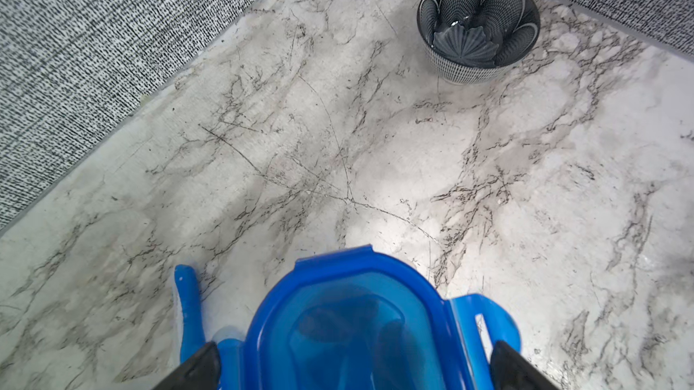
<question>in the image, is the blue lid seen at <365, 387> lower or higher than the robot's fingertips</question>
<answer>lower</answer>
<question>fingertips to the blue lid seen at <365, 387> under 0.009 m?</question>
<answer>no</answer>
